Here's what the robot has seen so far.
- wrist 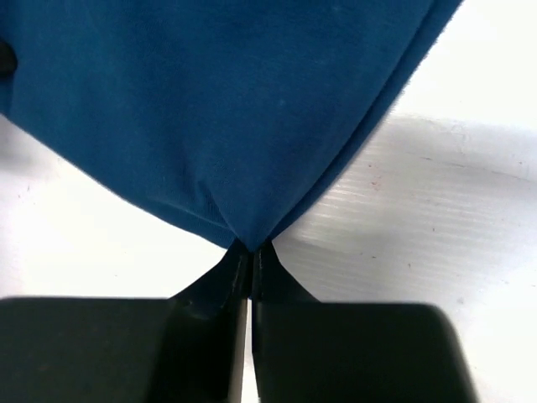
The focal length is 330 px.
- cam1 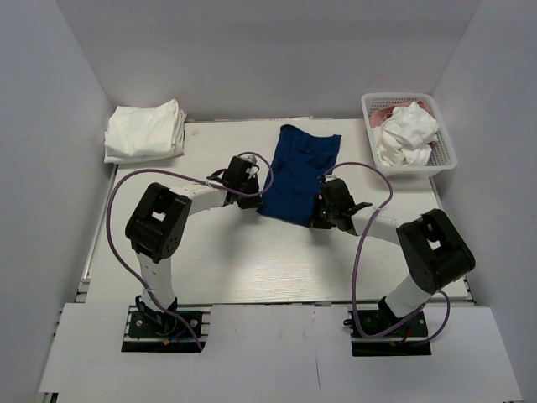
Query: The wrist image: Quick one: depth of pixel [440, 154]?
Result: 11.6 cm
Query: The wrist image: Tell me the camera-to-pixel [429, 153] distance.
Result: 11.7 cm
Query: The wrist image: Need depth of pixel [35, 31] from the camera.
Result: 15.5 cm
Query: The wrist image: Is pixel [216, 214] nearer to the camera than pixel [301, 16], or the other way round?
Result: pixel [301, 16]
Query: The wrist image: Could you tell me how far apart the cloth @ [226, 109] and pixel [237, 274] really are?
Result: 7.1 cm
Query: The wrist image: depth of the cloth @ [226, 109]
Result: 13.4 cm
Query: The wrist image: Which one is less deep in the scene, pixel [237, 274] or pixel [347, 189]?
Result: pixel [237, 274]
